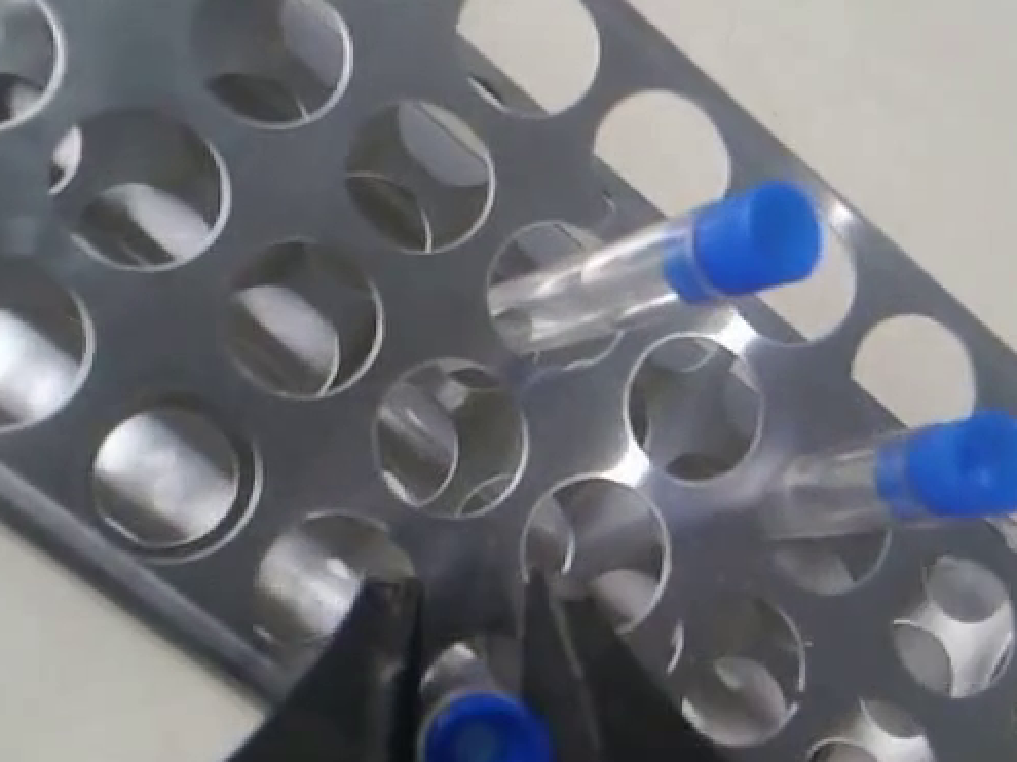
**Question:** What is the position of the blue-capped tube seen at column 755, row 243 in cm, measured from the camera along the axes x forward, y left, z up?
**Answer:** (11.5, -3.1, 1.5)

